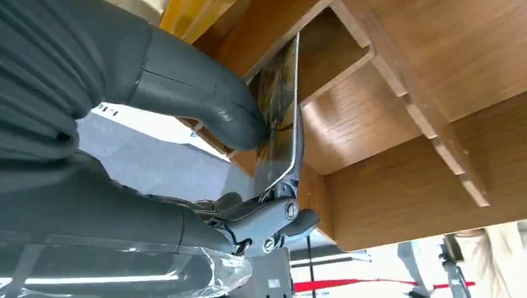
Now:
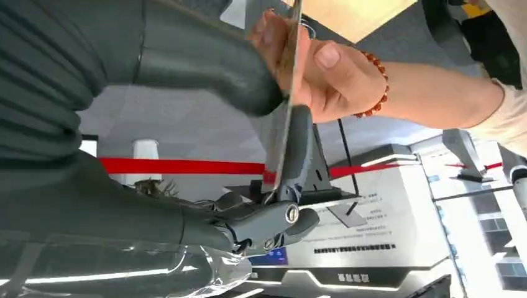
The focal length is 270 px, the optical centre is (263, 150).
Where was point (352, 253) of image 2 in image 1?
out of view
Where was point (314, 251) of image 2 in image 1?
out of view
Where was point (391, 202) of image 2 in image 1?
out of view
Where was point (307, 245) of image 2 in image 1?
out of view
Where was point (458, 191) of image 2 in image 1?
out of view
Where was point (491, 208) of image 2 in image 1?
out of view
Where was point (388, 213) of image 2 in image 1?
out of view
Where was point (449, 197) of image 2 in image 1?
out of view
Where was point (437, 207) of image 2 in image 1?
out of view
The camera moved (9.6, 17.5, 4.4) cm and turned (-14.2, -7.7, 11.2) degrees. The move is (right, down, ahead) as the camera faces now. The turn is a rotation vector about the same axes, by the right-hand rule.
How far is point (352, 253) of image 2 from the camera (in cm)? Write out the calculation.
In image 1: out of view, so can't triangulate
Estimated depth ≈ 492.5 cm
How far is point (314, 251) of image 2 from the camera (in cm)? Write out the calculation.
In image 1: out of view, so can't triangulate
Estimated depth ≈ 548.7 cm
